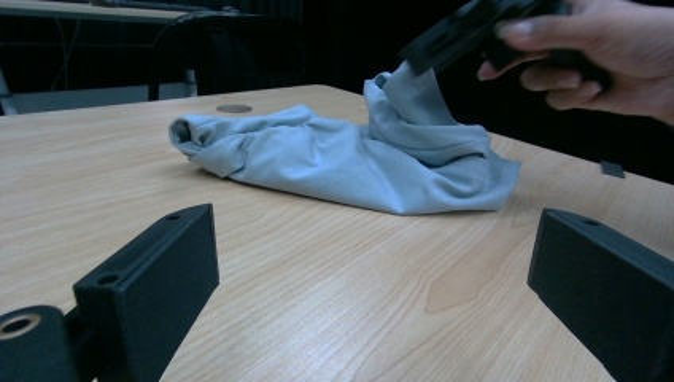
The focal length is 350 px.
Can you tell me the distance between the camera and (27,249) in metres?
0.192

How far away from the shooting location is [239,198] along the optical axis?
262 millimetres

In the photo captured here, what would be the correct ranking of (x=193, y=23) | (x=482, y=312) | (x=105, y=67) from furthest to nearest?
1. (x=105, y=67)
2. (x=193, y=23)
3. (x=482, y=312)

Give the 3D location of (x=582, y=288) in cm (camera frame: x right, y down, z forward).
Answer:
(5.5, 2.2, 7.6)

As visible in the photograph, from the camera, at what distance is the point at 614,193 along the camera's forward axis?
32.3 centimetres

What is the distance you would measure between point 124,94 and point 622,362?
187.9 cm

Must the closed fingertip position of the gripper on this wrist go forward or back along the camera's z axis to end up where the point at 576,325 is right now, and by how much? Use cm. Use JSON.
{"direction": "back", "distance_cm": 3.4}

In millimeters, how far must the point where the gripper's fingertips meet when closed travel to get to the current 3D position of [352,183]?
152

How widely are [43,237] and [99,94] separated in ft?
5.407

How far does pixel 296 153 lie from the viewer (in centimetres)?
27.2

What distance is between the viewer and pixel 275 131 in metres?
0.278

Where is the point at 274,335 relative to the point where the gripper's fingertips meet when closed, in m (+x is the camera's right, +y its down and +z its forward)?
(-0.038, 0.058, 0.042)

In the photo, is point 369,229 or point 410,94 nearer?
point 369,229

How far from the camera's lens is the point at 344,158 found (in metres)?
0.274

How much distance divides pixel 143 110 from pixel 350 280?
392 millimetres

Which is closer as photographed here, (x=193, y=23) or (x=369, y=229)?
(x=369, y=229)

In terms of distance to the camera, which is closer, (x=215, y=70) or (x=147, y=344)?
(x=147, y=344)

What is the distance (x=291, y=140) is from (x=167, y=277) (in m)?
0.215

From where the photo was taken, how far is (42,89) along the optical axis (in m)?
1.446

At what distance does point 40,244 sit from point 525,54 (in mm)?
332

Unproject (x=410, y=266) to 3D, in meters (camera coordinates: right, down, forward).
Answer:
(0.045, 0.045, 0.205)

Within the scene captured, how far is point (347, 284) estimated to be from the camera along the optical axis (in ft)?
0.614

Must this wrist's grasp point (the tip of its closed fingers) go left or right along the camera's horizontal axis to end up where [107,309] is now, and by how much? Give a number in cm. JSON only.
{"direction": "left", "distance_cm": 4.7}

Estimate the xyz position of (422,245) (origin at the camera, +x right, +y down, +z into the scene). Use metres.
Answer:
(0.057, 0.036, 0.225)

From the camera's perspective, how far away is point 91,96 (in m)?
1.499

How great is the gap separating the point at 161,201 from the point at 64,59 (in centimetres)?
168.2

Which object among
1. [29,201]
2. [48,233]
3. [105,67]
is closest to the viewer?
[48,233]
